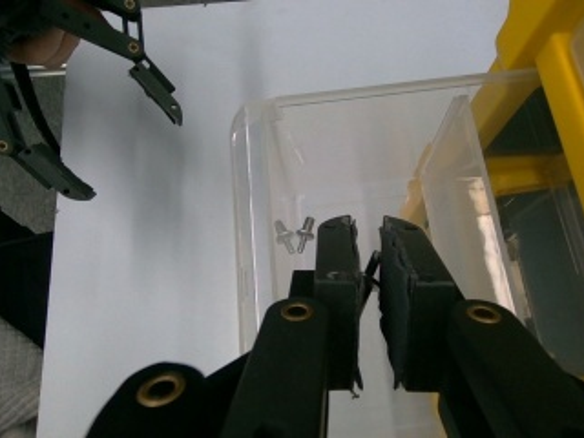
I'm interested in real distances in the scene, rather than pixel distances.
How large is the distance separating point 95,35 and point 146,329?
0.20 metres

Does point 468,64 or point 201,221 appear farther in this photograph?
point 468,64

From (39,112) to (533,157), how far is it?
45.1 centimetres

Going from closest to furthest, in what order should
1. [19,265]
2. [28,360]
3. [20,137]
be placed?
[20,137] → [28,360] → [19,265]

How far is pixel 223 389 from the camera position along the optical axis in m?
0.06

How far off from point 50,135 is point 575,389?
52.4 cm

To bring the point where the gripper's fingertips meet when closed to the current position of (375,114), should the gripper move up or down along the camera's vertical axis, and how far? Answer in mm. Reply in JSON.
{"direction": "up", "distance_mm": 44}

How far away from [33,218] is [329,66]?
1.03 meters

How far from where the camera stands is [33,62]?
246 mm

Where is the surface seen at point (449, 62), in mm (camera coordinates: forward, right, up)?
(368, 152, 150)

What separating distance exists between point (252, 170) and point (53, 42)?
195 mm

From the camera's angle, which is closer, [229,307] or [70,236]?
[229,307]

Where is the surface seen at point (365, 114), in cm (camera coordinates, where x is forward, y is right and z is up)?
(13.9, 2.6, 3.7)

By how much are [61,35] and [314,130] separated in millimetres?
191

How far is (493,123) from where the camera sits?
0.15m

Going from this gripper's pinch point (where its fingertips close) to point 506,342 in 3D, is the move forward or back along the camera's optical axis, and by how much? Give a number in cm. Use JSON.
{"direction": "back", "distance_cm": 5.2}

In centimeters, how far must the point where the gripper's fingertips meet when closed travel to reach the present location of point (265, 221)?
2.8

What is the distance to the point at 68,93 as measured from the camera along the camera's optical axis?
38.1cm

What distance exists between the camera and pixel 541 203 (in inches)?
8.01

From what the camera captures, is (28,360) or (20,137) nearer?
(20,137)

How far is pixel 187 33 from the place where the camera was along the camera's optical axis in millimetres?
396

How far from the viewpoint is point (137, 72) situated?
0.779ft

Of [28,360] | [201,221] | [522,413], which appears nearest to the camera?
[522,413]

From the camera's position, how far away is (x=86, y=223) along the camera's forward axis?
0.34 m

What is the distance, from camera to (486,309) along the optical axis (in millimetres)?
68

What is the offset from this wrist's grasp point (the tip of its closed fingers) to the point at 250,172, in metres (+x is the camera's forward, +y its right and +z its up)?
(0.013, -0.031, 0.021)

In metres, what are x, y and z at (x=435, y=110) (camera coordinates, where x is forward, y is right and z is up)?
(0.141, 0.052, 0.040)
